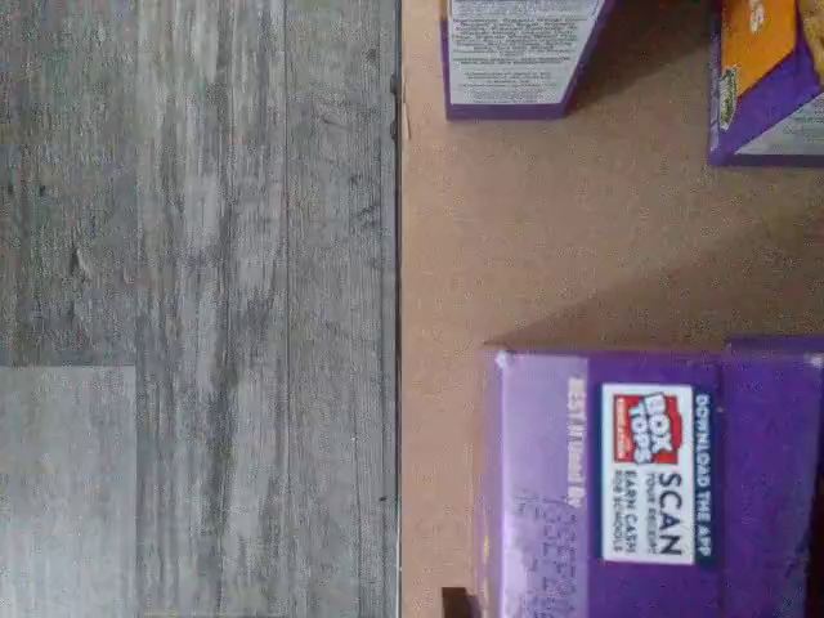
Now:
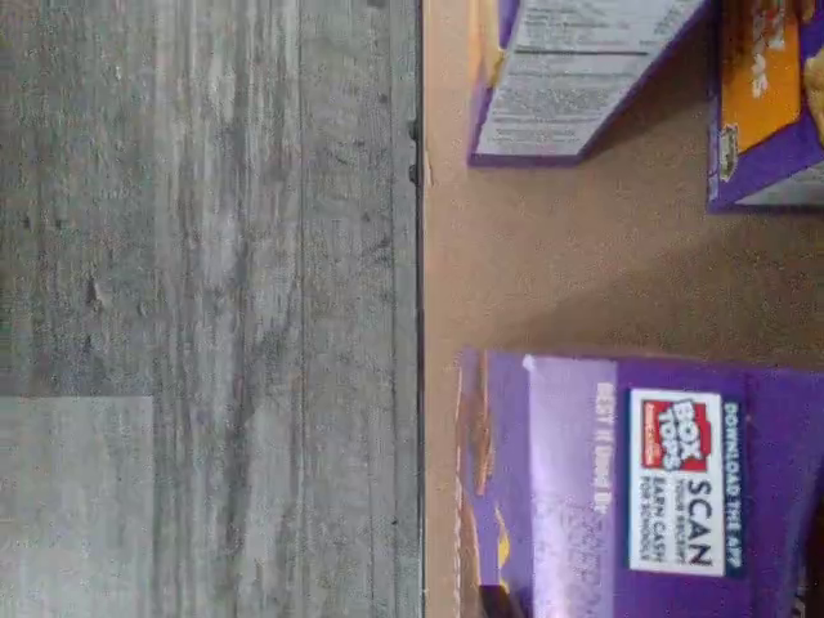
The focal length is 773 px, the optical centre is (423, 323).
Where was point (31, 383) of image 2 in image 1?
[16, 352]
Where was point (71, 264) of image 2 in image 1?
[54, 231]
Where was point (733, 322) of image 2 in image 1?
[736, 286]
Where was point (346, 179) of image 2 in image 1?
[333, 141]
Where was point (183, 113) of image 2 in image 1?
[166, 75]
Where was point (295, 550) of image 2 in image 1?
[280, 525]
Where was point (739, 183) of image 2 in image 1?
[739, 130]
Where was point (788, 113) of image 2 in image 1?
[784, 47]
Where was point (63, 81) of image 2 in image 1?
[46, 44]
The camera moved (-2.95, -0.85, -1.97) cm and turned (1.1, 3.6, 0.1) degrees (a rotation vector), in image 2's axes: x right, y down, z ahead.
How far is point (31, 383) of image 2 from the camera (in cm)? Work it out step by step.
Match in image 1: (16, 352)
Lens distortion: small
Without the rotation = (16, 352) rotated by (-1.1, -3.6, -0.1) degrees = (-49, 369)
Parallax in x = -49 - 31 = -80 px
Pixels from centre = -49 - 423 = -472 px
Depth = (focal length * move right - pixels from centre * move ahead) / parallax = (773 * (-2.95) - (-472) * (-1.97)) / (-80) = (-2280.35 - 929.84) / (-80) = -3210.19 / (-80) = 40.1 cm
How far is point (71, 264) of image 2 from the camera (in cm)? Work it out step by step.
Match in image 1: (54, 231)
Lens distortion: small
Without the rotation = (54, 231) rotated by (-1.1, -3.6, -0.1) degrees = (-7, 244)
Parallax in x = -7 - 71 = -78 px
Pixels from centre = -7 - 423 = -430 px
Depth = (focal length * move right - pixels from centre * move ahead) / parallax = (773 * (-2.95) - (-430) * (-1.97)) / (-78) = (-2280.35 - 847.1) / (-78) = -3127.45 / (-78) = 40.1 cm
